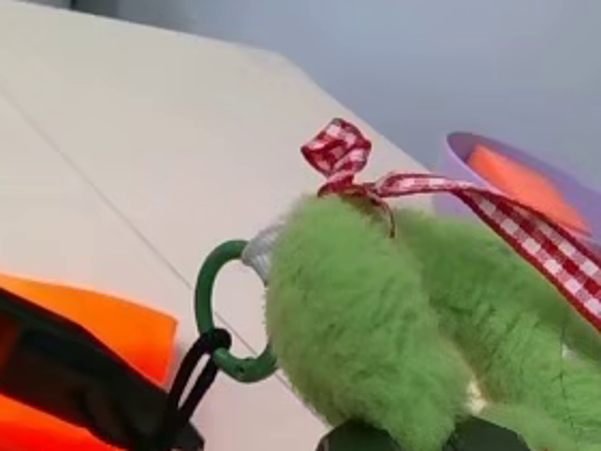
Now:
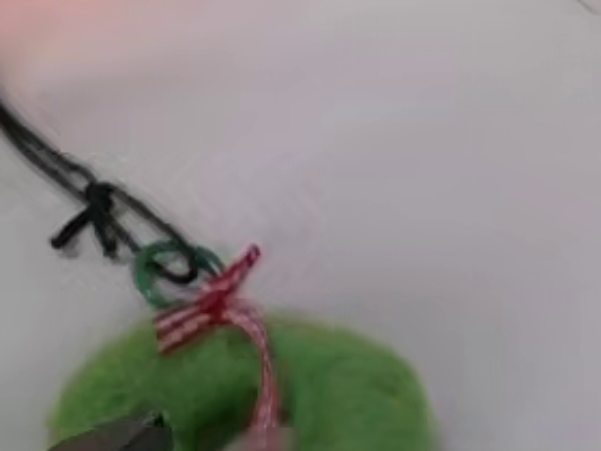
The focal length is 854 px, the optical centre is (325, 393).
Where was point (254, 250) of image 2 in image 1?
out of view
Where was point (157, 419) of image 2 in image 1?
on the gripper
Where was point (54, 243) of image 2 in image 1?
out of view
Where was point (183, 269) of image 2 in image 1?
out of view
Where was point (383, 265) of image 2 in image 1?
out of view
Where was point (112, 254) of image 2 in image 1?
out of view
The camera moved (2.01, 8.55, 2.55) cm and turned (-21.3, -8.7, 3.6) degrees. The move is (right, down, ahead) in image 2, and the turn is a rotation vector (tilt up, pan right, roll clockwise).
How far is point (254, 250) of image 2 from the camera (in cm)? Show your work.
Same point in image 1: out of view, so can't triangulate
Depth: about 19.6 cm
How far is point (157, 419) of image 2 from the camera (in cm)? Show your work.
Same point in image 1: it moves with the camera, so can't triangulate
Depth: about 10.4 cm
